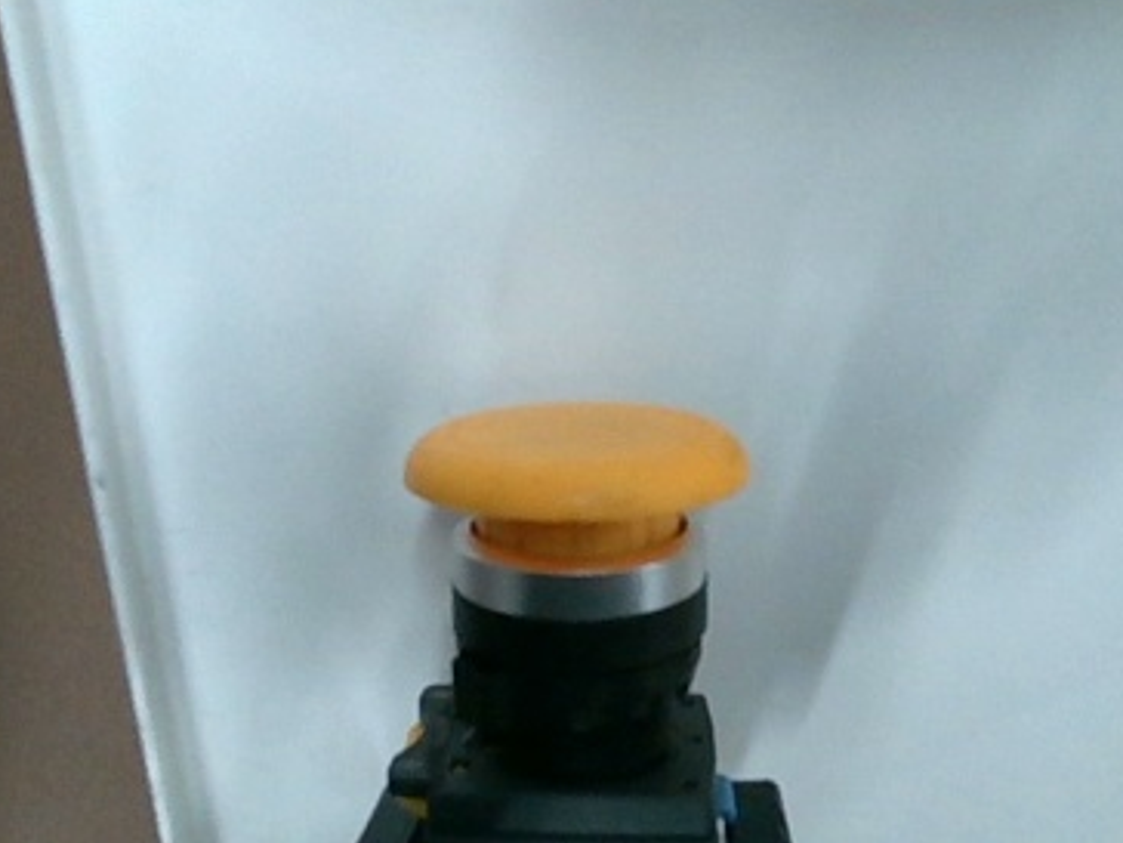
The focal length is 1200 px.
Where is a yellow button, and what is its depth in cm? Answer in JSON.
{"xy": [559, 480], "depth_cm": 13.7}
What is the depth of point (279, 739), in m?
0.211
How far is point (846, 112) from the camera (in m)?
0.199
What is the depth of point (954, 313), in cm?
20.5
